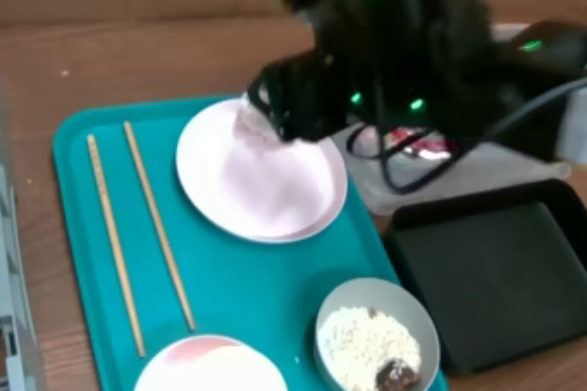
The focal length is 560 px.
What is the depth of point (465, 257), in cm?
63.2
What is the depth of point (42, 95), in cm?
59.4
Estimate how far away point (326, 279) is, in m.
0.571
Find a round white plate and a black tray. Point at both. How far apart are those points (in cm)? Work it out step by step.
Round white plate: at (265, 188), depth ≈ 60.3 cm
Black tray: at (503, 257), depth ≈ 64.7 cm
Difference across the image ≈ 28.3 cm
Depth difference = 64.7 − 60.3 = 4.4 cm
Distance = √(difference across the image² + depth difference²) = √(28.3² + 4.4²) = 28.6 cm
